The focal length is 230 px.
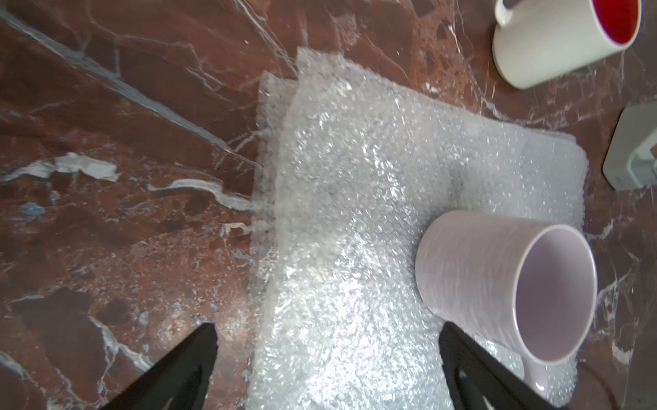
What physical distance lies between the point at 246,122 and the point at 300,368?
0.191 meters

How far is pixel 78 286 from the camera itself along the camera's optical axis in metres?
0.145

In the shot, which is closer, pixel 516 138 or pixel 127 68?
pixel 127 68

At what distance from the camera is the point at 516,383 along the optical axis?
6.3 centimetres

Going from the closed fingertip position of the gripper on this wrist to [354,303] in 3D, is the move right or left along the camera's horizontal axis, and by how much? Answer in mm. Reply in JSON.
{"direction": "right", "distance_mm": 25}

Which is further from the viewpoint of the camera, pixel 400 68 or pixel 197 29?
pixel 400 68

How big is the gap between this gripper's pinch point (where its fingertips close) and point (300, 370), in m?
0.125

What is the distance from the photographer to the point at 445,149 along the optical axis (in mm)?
238

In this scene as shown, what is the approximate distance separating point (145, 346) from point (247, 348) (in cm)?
6.7

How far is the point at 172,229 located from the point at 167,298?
4.5 centimetres

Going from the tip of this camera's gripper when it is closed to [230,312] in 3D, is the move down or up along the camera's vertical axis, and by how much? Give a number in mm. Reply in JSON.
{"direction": "down", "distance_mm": 27}

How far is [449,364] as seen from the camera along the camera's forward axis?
87mm

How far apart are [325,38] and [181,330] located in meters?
0.242

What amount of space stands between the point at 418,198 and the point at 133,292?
24.0 cm

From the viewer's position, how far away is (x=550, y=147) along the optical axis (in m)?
0.294

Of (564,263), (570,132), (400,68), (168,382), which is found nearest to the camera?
(168,382)

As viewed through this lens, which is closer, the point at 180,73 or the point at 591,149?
the point at 180,73

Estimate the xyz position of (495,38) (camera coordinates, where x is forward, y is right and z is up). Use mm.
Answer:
(251, 185, 169)

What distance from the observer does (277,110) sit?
0.604ft

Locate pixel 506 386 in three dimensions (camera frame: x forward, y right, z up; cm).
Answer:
(6.2, 4.8, -4.6)

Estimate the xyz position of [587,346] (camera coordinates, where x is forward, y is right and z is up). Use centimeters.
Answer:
(32.1, 36.6, -18.9)

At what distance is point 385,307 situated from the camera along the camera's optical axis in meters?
0.215

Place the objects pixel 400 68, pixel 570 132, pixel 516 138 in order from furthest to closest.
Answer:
pixel 570 132 → pixel 516 138 → pixel 400 68

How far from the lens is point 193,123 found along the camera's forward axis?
165mm

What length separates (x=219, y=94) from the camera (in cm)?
17.1

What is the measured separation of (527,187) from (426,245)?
0.171m

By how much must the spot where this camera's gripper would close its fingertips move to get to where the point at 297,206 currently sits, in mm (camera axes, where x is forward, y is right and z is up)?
(94, -24, 48)
